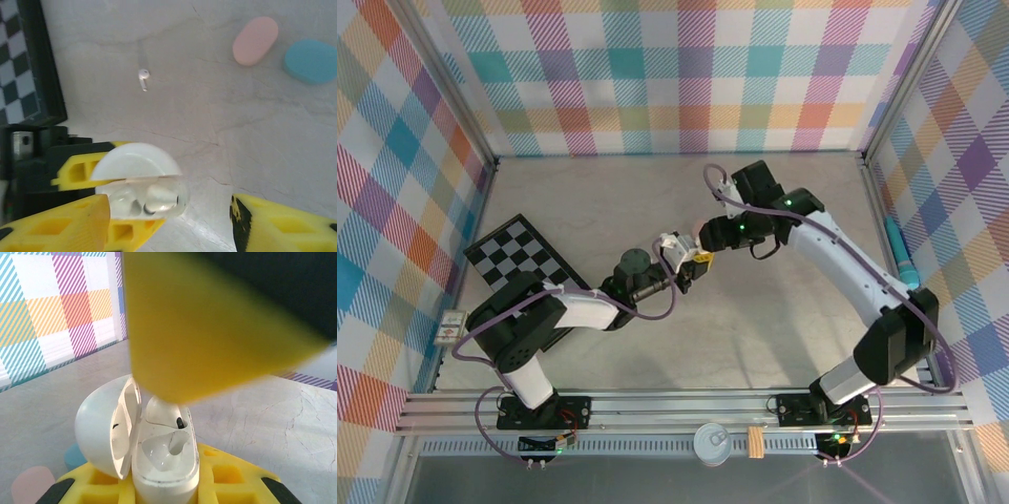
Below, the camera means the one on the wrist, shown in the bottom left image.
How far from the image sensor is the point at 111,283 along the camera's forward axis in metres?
0.66

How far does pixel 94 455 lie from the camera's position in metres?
0.06

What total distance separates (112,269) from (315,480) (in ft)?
2.34

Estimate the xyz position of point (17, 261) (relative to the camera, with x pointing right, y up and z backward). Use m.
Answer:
(-0.309, 0.246, -0.429)

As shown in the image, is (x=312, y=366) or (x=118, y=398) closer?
(x=118, y=398)

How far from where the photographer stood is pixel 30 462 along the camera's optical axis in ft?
0.94

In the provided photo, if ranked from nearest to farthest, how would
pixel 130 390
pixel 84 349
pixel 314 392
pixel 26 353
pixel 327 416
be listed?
pixel 130 390 → pixel 327 416 → pixel 314 392 → pixel 26 353 → pixel 84 349

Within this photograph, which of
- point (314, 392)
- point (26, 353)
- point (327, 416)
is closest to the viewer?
point (327, 416)

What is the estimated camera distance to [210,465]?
0.07m

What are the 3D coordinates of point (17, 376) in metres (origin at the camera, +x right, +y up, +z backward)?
(-0.350, 0.005, -0.482)

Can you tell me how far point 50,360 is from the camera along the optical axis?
545mm

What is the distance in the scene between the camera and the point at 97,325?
0.65 meters

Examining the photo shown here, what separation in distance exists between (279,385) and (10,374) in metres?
0.62

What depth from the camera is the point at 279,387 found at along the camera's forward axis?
47.0 cm

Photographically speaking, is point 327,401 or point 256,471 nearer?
point 256,471

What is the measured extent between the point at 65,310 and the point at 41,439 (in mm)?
365

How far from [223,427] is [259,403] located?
0.378 feet

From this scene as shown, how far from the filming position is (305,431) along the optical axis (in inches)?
13.69

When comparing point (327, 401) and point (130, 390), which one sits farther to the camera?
point (327, 401)

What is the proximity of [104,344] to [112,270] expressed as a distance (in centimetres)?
23.4

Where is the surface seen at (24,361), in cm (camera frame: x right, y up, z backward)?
(-33.6, 4.1, -48.8)

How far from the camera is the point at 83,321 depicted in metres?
0.61

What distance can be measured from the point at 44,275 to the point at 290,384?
0.63m
